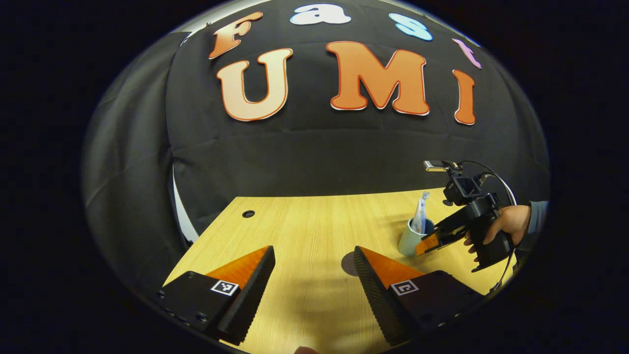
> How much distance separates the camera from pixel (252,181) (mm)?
Looks like 679 mm.
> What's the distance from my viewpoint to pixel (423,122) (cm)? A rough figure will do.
49 cm from the camera.
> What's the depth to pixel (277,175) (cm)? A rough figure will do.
About 66 cm.
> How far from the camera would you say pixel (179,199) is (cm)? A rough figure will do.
Depth: 56 cm.
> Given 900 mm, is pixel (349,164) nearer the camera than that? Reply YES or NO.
YES
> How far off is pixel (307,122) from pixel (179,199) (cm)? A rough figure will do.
I get 73 cm.
